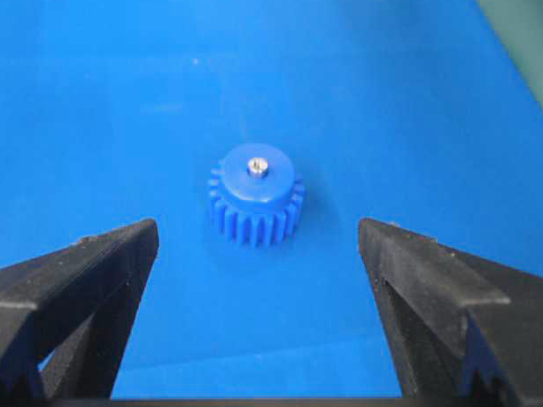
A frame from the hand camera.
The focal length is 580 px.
(1) Please determine whether pixel (513, 328) is closer to the camera than pixel (115, 272).
Solution: yep
(2) Estimate the real-world distance between pixel (115, 272) and pixel (461, 67). In cm, please.
Solution: Close to 46.6 centimeters.
(3) Estimate how far pixel (238, 295) lies from pixel (82, 119) in the physical scene. In cm, please.
Solution: Somewhere around 19.3 centimeters.
(4) Please tell me the depth of pixel (17, 372) as seen from the camera. In cm, please.
Solution: Maybe 8.4 centimeters.
(5) Between pixel (82, 119) and pixel (44, 352), which is nearer the lens?
Solution: Pixel (44, 352) is closer to the camera.
(6) For this image, is pixel (461, 67) less than 30 centimeters away from the camera?
Solution: nope
